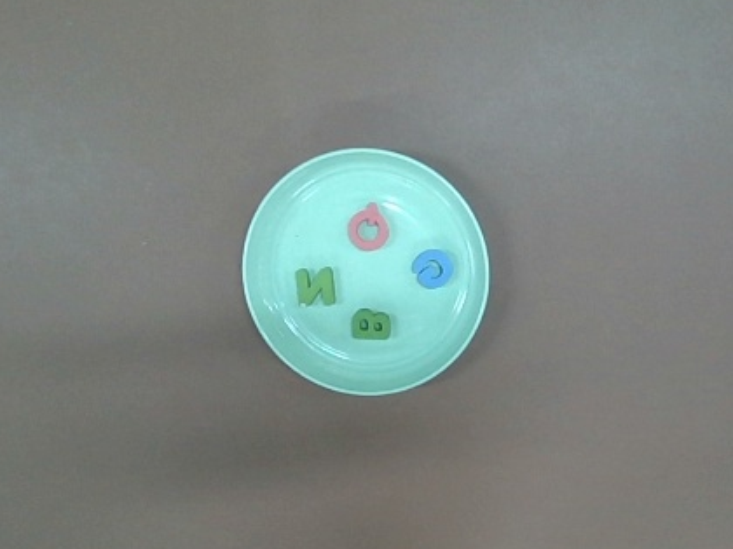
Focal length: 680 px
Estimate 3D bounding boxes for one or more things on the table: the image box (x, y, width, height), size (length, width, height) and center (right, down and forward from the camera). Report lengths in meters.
- mint green plate: [243, 148, 246, 248], [0.193, 0.193, 0.020], [0.002, 0.001, 0.566] m

